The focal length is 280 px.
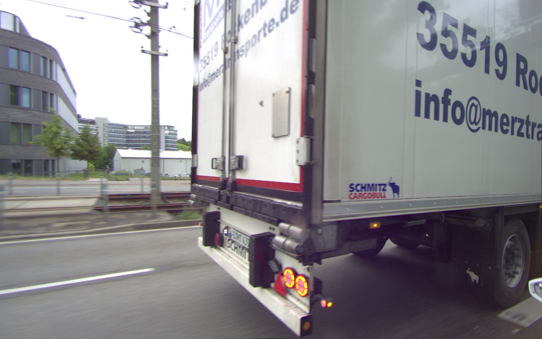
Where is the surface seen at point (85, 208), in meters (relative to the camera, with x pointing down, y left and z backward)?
(1.10, 5.84, -8.64)

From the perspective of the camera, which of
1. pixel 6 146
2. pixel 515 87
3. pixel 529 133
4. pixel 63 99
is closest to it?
pixel 515 87

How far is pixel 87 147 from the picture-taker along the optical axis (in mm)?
33901

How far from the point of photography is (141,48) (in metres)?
1.10

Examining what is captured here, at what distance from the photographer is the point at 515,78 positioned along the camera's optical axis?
2960mm

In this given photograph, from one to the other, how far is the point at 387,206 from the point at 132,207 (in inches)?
359

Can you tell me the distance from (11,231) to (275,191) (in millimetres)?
7578

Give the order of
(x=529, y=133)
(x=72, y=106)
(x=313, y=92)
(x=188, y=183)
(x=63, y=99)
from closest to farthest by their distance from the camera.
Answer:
1. (x=188, y=183)
2. (x=313, y=92)
3. (x=529, y=133)
4. (x=63, y=99)
5. (x=72, y=106)

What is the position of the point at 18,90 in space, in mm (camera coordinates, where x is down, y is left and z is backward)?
(-8087, 26435, -28818)

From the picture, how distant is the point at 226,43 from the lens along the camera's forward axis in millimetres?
1195

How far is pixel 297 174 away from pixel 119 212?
8102 millimetres

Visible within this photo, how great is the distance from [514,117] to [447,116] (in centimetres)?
129

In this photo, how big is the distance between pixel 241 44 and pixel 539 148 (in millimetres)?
3951

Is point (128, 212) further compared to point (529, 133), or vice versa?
point (128, 212)

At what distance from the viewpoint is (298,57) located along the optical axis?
1445 mm

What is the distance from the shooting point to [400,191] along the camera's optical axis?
6.61ft

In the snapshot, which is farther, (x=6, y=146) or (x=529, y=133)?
(x=6, y=146)

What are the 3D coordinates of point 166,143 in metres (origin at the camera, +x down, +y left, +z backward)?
(-0.10, 0.39, -1.02)

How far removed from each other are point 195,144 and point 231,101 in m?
0.34

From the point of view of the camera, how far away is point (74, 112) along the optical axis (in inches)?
2050

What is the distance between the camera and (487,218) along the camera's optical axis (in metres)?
3.01

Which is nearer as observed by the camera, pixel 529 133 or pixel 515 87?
pixel 515 87

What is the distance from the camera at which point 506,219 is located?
262 centimetres
